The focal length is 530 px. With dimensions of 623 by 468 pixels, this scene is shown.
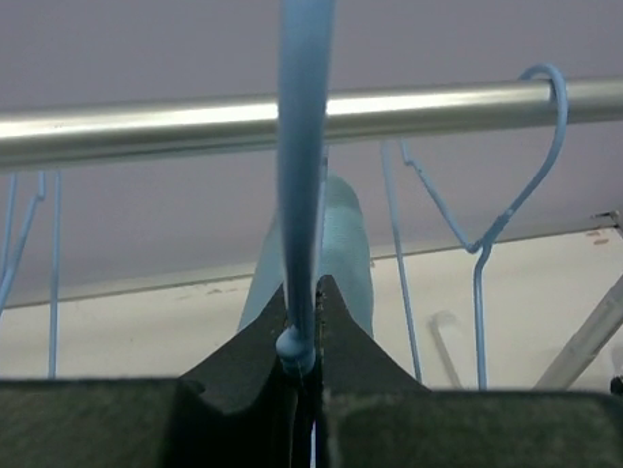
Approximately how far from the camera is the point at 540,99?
0.643 feet

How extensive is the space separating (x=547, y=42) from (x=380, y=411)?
2.259 feet

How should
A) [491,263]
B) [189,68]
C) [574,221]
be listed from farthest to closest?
1. [574,221]
2. [491,263]
3. [189,68]

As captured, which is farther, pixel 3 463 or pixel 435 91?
pixel 435 91

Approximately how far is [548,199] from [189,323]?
1.932 feet

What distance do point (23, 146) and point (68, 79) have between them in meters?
0.43

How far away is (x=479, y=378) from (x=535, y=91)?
54.7 cm

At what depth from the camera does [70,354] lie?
666 millimetres

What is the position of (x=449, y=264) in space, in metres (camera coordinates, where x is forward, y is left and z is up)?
(0.802, -0.211, -0.047)

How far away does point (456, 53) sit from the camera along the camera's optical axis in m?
0.60

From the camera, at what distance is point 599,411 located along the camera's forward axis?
0.03m

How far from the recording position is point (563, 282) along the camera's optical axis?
2.600ft

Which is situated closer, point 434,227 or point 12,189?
point 12,189

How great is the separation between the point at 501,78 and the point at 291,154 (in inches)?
25.51

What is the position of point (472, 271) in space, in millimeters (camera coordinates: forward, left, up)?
(794, -245, -57)

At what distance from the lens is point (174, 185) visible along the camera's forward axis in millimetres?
658

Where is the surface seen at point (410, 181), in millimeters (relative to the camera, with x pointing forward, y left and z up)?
(742, -140, 74)

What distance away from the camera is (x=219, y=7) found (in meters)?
0.51

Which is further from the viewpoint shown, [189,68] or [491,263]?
[491,263]

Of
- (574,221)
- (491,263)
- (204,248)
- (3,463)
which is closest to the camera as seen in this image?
(3,463)

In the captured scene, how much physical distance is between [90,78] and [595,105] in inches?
18.86

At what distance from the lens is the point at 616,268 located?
0.82m

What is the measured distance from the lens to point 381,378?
84 mm
